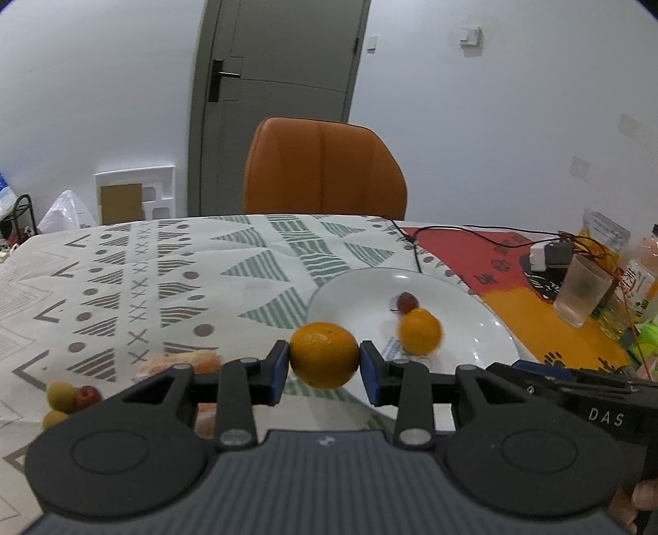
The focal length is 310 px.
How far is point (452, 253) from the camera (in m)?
0.52
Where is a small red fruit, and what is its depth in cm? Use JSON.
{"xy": [87, 396], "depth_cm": 15.4}
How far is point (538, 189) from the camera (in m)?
0.71
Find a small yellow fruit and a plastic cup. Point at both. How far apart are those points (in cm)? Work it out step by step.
Small yellow fruit: at (419, 329), depth ≈ 26.3 cm
Plastic cup: at (586, 283), depth ≈ 34.6 cm
Difference in the image plane ≈ 32.0 cm
Depth difference = 34.6 - 26.3 = 8.3 cm
Total distance = sqrt(difference in the image plane^2 + depth difference^2) = sqrt(32.0^2 + 8.3^2) = 33.1 cm
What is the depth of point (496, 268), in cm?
50.6
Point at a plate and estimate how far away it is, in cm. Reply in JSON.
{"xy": [357, 299], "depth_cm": 30.7}
